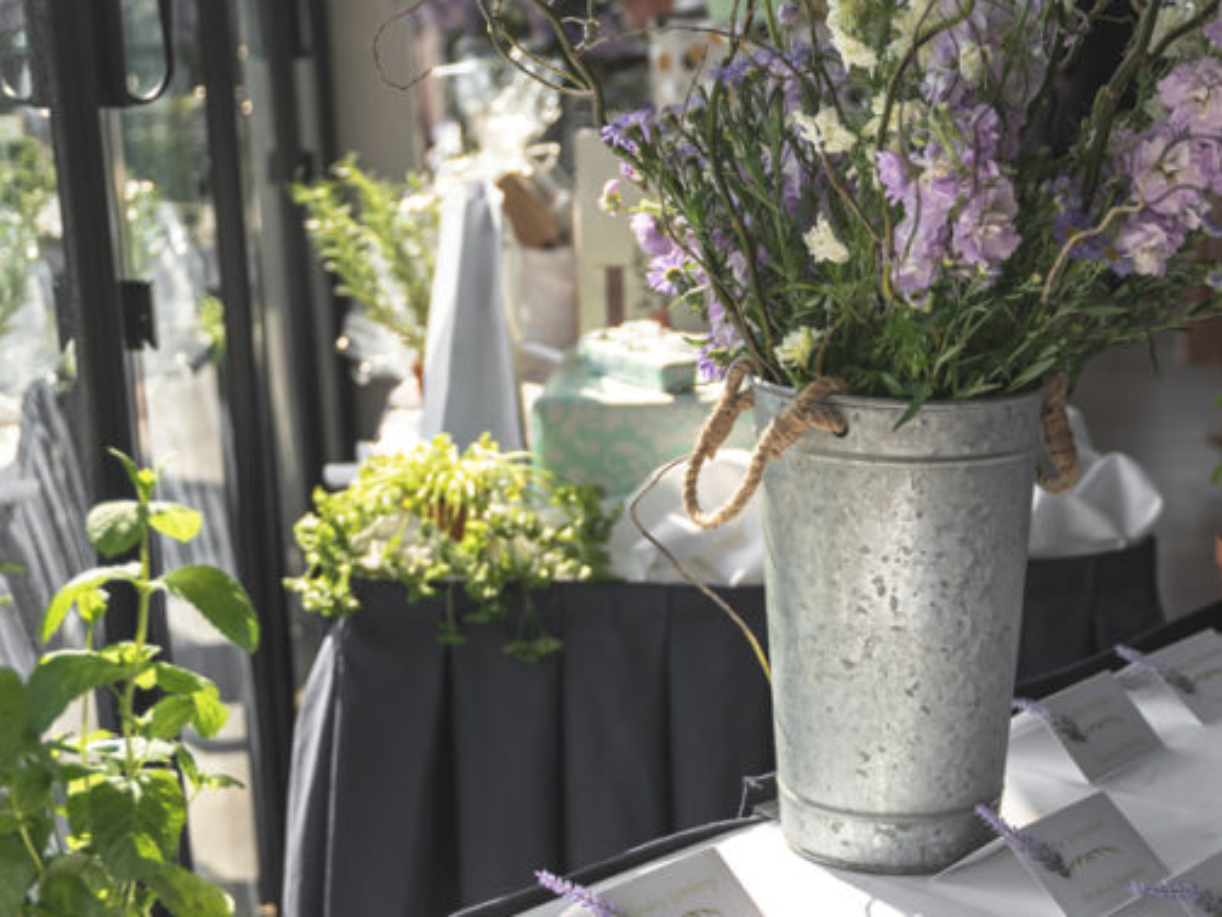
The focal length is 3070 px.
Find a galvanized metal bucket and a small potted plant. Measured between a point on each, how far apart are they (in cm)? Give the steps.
Galvanized metal bucket: at (898, 624), depth: about 142.0 cm
Small potted plant: at (66, 801), depth: about 114.3 cm
Difference in the image plane: about 30.8 cm
Depth difference = 142.0 - 114.3 = 27.7 cm
Total distance = sqrt(difference in the image plane^2 + depth difference^2) = sqrt(30.8^2 + 27.7^2) = 41.4 cm
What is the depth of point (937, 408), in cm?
136.8
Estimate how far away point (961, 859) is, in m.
1.471
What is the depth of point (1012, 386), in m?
1.394
